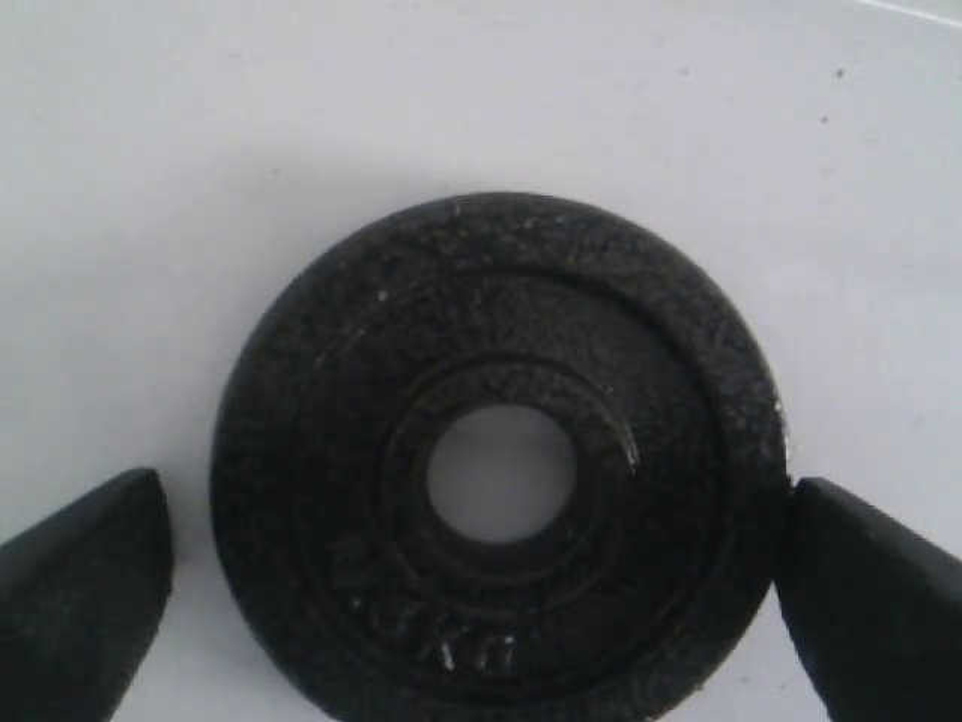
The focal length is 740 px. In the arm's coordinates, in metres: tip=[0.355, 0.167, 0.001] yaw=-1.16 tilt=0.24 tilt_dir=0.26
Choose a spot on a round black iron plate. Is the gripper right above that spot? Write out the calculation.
Round black iron plate: at (472, 301)
Spot straight below the gripper: (475, 523)
Gap right in the image ≈ -0.001 m
Gap up in the image ≈ 0.037 m
Image right, in the arm's axes = (cos(yaw), sin(yaw)) = (cos(-1.16), sin(-1.16)) = (0.399, -0.917)
Image up, in the arm's axes = (-sin(yaw), cos(yaw)) = (0.917, 0.399)
Move = gap right × image right + gap up × image up = -0.001 × (0.399, -0.917) + 0.037 × (0.917, 0.399) = (0.034, 0.016) m
Target = tip + move = (0.355, 0.167) + (0.034, 0.016) = (0.389, 0.183) m
Distance to move = √(0.034² + 0.016²) = 0.038 m
Lined up (within 0.02 m)? 0.038 ≥ 0.02, so no
